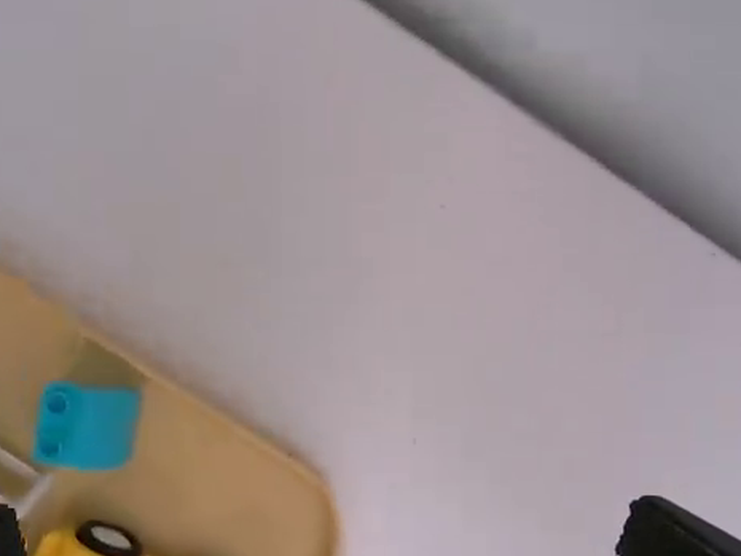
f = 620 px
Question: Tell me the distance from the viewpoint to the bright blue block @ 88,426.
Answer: About 24.6 centimetres.

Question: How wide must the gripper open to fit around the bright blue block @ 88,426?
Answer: About 4.0 centimetres.

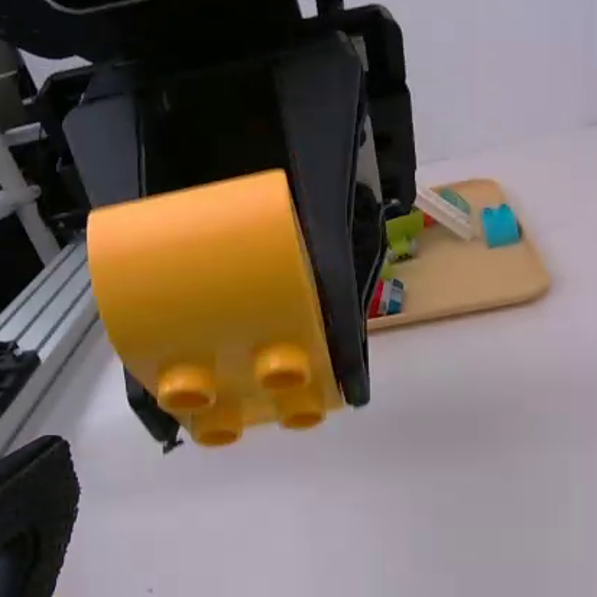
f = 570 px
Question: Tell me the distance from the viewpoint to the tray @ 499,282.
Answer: About 52.8 centimetres.

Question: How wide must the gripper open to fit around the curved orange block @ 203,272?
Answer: About 3.4 centimetres.

